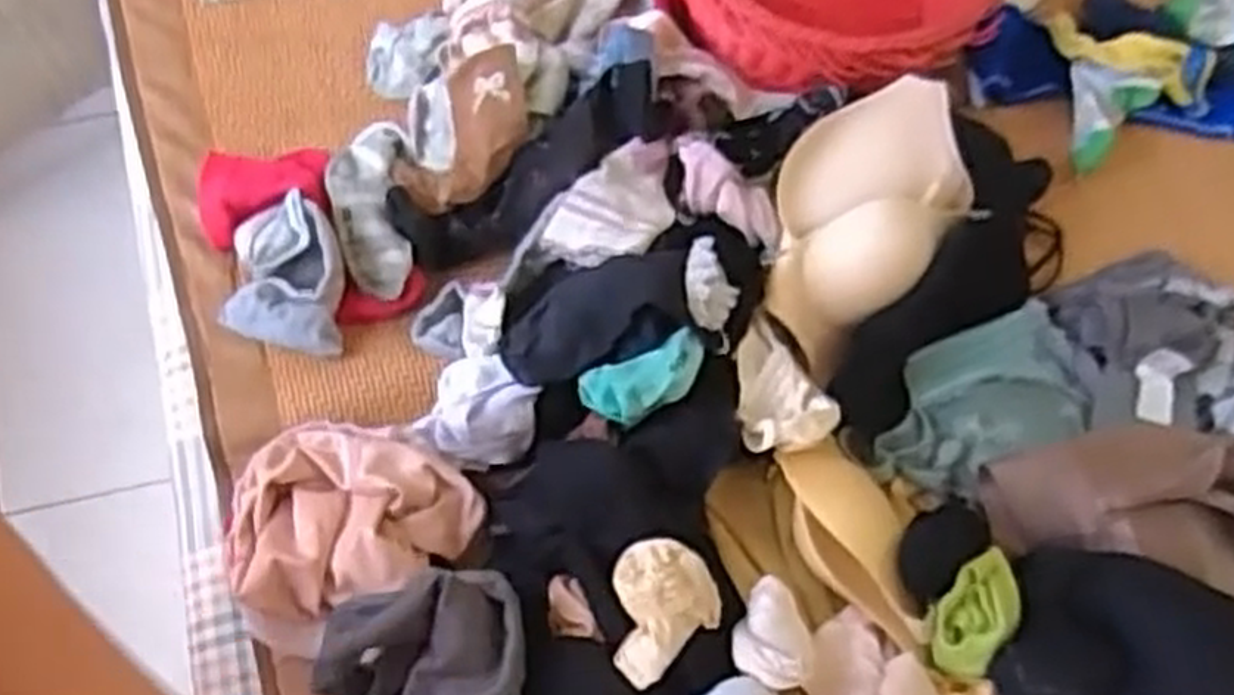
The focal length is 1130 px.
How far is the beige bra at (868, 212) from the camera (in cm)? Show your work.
Edges: (952, 106), (766, 311)
Physical size ≈ 20.5 cm
Apparent size = √((952 − 766)² + (311 − 106)²) = 277 px
Depth = focal length × physical size / apparent size = 1130 × 20.5 / 277 = 83.6 cm
